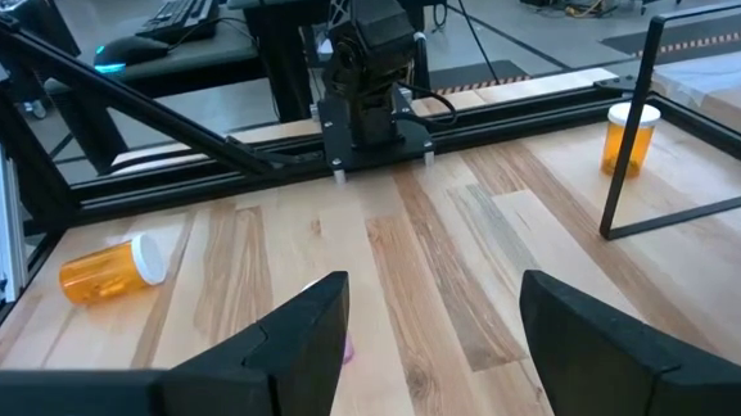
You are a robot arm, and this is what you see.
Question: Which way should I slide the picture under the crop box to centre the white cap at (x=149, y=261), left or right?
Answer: right

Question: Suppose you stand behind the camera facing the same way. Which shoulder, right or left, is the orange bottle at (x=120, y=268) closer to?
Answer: left

